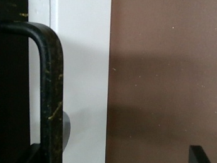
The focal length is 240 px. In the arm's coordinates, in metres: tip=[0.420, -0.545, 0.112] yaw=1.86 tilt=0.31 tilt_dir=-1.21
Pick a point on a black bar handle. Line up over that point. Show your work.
Black bar handle: pixel (51, 101)
Where the gripper would land: (155, 109)
Gap right in the picture ~ -0.019 m
Gap up in the picture ~ 0.049 m
Picture right, in the arm's axes = (cos(yaw), sin(yaw)) = (cos(1.86), sin(1.86)) = (-0.285, 0.958)
Picture up, in the arm's axes = (-sin(yaw), cos(yaw)) = (-0.958, -0.285)
Move = gap right * picture right + gap up * picture up = -0.019 * (-0.285, 0.958) + 0.049 * (-0.958, -0.285) = (-0.042, -0.032) m
Target = tip + move = (0.420, -0.545) + (-0.042, -0.032) = (0.378, -0.577) m
Length of the move = sqrt((-0.042)**2 + (-0.032)**2) = 0.053 m
Already lined up (within 0.02 m)? 0.053 >= 0.02, so no
